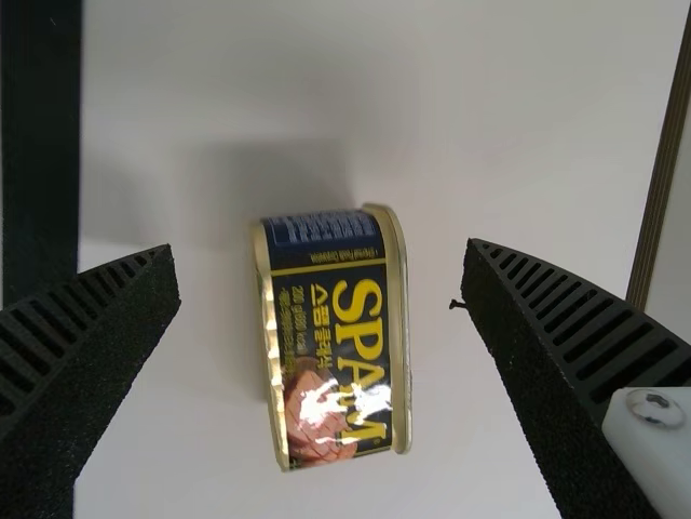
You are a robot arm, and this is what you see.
[INFO] the point at (437,260) camera distance: 211 millimeters
[INFO] the point at (216,120) distance from the can located at (336,336): 99 millimeters
[INFO] line length the point at (238,298) to the point at (542,215): 164 millimeters
